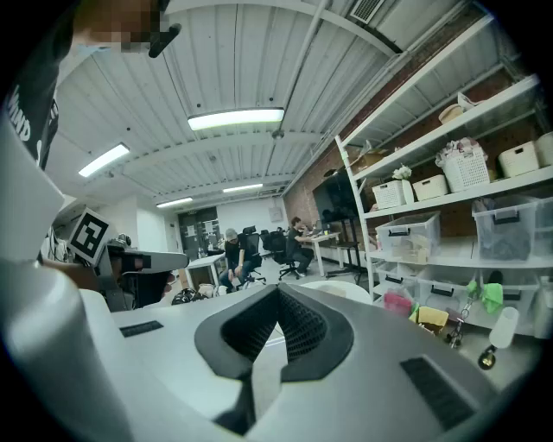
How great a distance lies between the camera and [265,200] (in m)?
4.948

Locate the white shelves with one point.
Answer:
(451, 251)

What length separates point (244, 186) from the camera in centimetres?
371.2

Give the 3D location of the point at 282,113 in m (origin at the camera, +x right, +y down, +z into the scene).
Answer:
(0.061, -1.400, 1.428)

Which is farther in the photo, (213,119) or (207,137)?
(207,137)

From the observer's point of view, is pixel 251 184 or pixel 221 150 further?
pixel 251 184

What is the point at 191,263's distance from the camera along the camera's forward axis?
2.104m

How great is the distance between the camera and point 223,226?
15.225 ft

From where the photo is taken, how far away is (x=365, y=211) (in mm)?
1338

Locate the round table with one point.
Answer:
(336,289)

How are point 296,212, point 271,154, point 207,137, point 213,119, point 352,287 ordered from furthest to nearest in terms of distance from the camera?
point 296,212, point 271,154, point 207,137, point 213,119, point 352,287

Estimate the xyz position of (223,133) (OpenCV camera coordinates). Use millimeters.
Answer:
(-954, -1550, 1974)

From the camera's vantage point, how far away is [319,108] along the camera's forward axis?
178.5cm

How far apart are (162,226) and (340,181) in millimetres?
5366

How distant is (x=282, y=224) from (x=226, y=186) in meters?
2.378

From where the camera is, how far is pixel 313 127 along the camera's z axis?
2.278 m

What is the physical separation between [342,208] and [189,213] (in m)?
5.165

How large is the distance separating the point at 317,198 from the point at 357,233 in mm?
976

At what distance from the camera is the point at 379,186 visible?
0.993m
